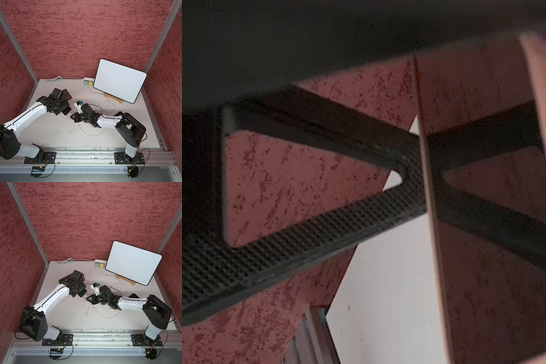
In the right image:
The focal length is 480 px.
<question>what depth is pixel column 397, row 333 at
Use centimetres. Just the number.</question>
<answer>39.5</answer>
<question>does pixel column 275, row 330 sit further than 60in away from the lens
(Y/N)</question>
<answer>N</answer>
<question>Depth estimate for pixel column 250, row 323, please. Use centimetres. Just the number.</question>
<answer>62.3</answer>
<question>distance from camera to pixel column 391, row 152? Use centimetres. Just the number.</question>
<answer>15.1</answer>
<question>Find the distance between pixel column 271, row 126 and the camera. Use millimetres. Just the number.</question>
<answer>156</answer>
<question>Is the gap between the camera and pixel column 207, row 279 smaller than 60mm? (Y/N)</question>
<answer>N</answer>
